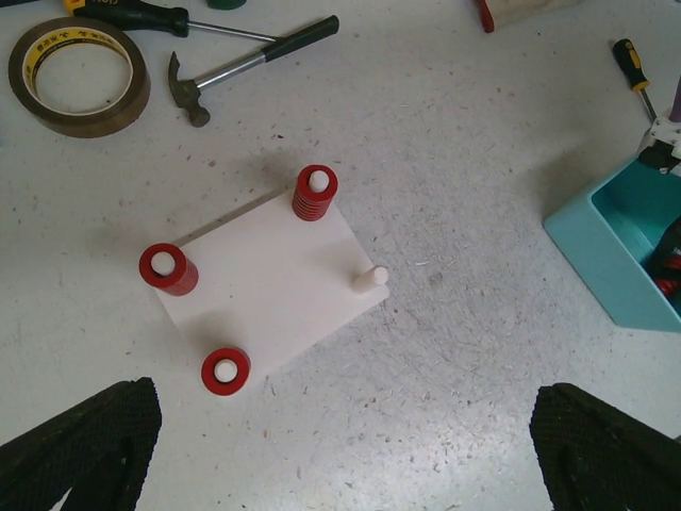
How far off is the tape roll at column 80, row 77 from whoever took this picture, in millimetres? 347
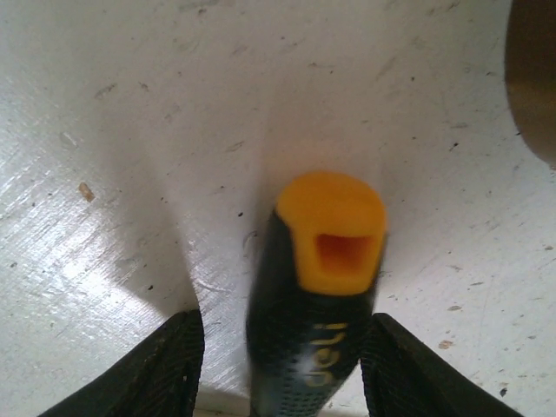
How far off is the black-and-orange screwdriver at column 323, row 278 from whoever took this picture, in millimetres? 68
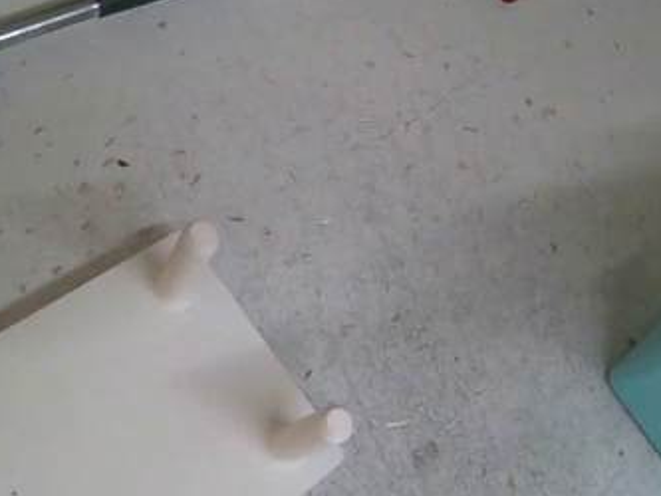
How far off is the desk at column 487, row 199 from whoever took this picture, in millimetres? 415
